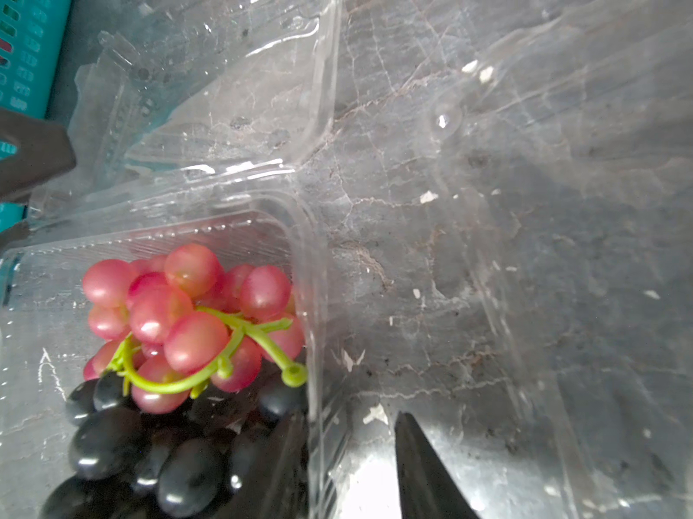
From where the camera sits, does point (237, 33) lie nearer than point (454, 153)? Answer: no
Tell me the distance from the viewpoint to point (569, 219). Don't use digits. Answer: four inches
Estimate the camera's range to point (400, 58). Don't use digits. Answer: five inches
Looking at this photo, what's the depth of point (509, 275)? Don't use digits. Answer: four inches
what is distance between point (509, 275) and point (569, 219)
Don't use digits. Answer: one inch
